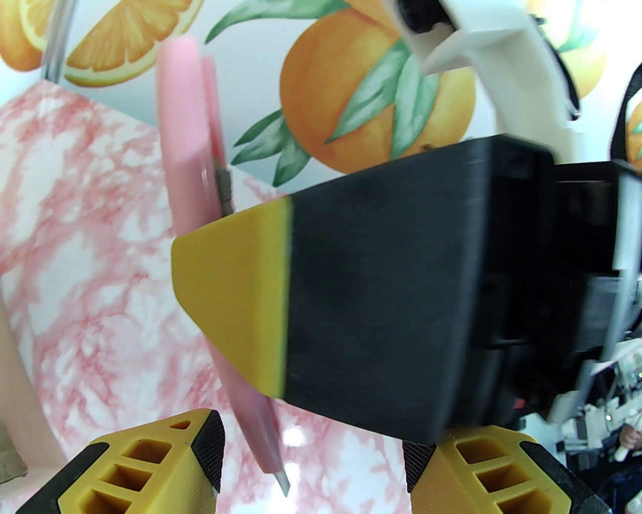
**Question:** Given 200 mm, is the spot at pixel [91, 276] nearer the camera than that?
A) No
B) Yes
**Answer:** A)

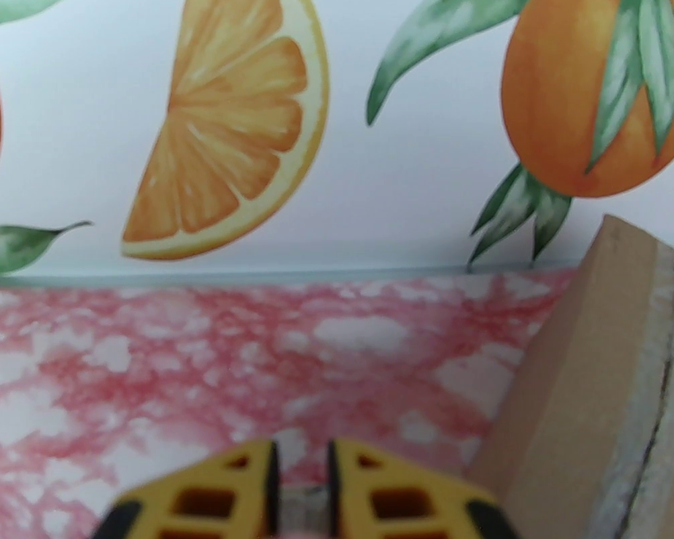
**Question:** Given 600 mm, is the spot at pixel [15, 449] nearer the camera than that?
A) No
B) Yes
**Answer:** B)

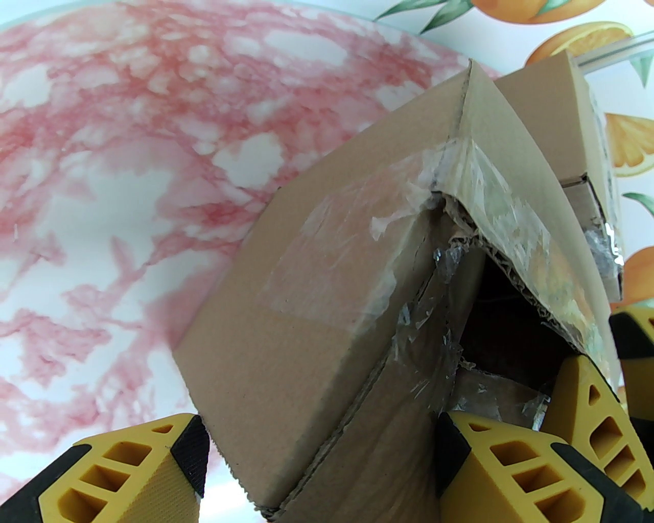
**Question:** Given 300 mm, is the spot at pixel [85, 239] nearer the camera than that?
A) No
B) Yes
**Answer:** B)

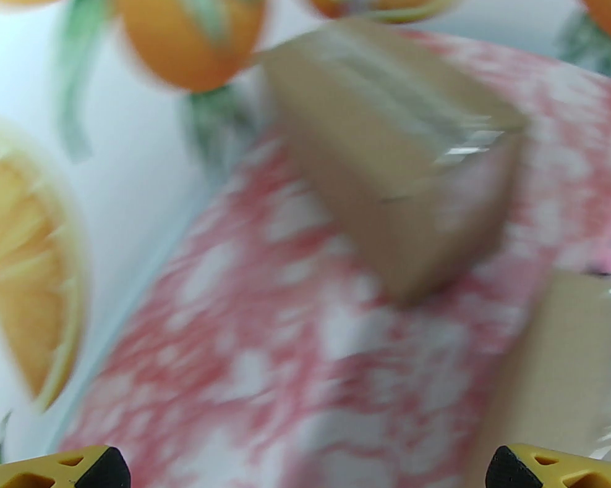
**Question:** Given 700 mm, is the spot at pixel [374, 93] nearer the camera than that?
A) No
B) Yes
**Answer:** B)

